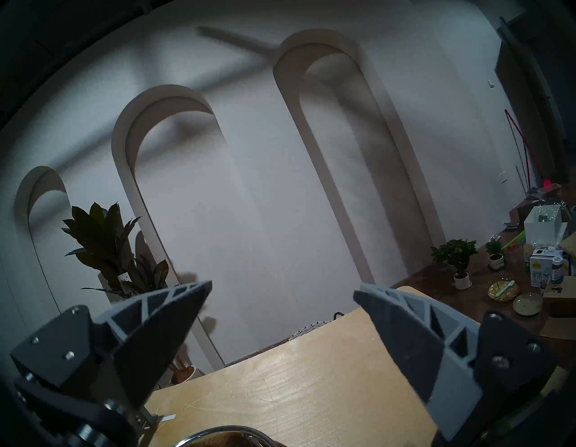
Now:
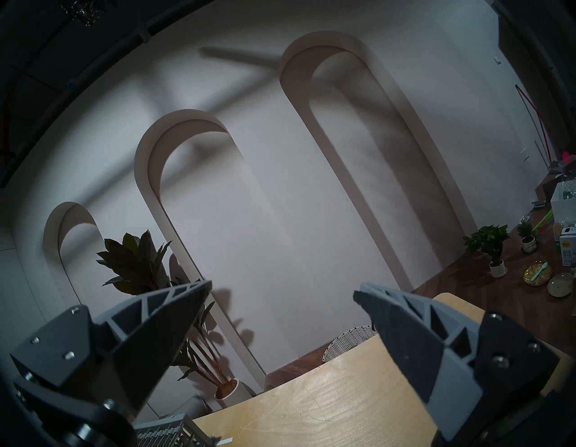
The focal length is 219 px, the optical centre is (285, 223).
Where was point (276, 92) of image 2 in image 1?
[268, 81]
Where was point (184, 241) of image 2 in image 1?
[153, 219]
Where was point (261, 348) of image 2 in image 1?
[222, 337]
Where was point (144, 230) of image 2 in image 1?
[113, 203]
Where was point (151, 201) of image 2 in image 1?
[124, 174]
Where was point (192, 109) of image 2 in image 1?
[180, 85]
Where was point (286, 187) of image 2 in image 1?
[266, 176]
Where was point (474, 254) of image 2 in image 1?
[440, 266]
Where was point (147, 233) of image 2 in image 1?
[116, 205]
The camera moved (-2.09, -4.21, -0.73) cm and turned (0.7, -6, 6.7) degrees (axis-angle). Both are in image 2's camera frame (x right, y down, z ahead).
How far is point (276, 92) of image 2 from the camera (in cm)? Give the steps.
Same point in image 1: (268, 81)
Lens distortion: too large to triangulate
Depth by eye ≈ 152.8 cm
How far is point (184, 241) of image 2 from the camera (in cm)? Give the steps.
Same point in image 1: (153, 219)
Lens distortion: small
With the camera's turn undone = (153, 219) rotated by (-0.7, 6, -6.7) degrees = (183, 235)
Parallax in y = 235 - 241 = -6 px, too small to triangulate
Depth by eye ≈ 174.9 cm
